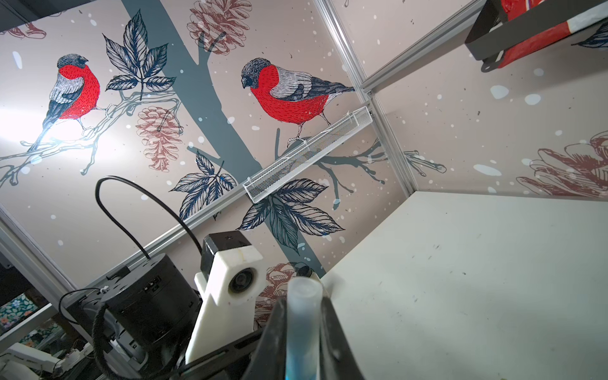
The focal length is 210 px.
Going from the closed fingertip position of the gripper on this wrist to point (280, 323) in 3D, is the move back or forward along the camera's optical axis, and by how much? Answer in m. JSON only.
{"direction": "back", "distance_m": 0.018}

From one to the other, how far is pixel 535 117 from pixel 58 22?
3.674ft

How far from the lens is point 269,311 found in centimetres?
70.2

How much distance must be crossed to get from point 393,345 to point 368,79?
700 millimetres

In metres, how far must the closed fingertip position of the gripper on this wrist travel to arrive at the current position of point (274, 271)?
0.65

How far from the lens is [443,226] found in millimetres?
575

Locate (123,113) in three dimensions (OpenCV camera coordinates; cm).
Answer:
(-47.6, -18.2, 56.3)

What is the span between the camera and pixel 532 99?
451mm

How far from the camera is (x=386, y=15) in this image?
0.60 meters

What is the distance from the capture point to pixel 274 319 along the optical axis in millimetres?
79

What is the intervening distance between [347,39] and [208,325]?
2.785ft

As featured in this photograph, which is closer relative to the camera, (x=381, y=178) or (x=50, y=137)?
(x=50, y=137)

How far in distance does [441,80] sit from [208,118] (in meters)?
0.66

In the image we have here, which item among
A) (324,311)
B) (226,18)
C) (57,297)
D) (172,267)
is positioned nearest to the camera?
(324,311)

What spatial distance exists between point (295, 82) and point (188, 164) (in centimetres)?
42.0

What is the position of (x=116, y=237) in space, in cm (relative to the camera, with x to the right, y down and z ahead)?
(-49.4, 12.5, 56.3)

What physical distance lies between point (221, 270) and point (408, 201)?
2.533 feet

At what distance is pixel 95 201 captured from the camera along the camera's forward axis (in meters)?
0.55

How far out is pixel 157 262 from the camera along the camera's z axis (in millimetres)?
200

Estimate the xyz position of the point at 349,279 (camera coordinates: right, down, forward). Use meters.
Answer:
(0.132, 0.247, 0.606)

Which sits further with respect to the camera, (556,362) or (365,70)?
(365,70)

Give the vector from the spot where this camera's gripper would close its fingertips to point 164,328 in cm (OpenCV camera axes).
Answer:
(-12.3, 6.9, 9.7)

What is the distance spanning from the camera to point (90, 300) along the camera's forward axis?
337mm

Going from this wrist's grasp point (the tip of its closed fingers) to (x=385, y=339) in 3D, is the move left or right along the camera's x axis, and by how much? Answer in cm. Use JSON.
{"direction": "right", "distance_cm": 16.1}

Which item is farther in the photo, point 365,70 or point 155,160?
point 365,70

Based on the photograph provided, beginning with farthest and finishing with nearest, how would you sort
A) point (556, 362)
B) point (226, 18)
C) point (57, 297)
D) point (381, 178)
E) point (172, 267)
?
1. point (381, 178)
2. point (226, 18)
3. point (57, 297)
4. point (556, 362)
5. point (172, 267)

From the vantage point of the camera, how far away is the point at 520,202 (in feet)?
1.66
